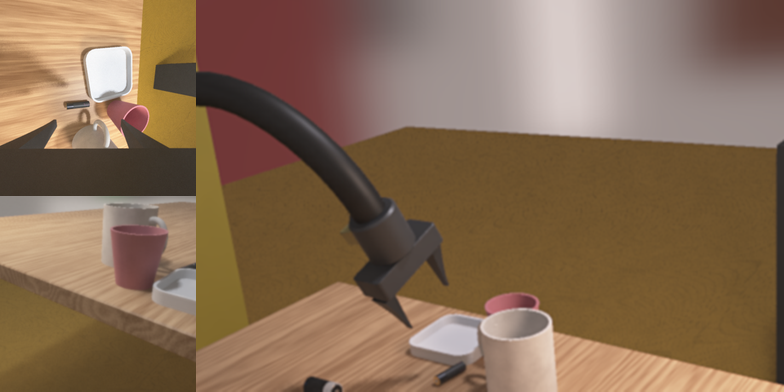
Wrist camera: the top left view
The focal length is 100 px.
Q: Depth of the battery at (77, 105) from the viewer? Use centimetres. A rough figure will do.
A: Roughly 21 centimetres.
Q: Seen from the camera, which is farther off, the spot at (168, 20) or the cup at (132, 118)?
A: The spot at (168, 20).
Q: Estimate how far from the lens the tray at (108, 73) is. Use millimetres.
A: Roughly 233 millimetres.
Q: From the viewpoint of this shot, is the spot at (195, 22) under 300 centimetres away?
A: Yes.
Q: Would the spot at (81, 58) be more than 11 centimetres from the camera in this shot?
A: Yes.
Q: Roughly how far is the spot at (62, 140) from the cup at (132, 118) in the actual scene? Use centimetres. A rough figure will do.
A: Roughly 18 centimetres.
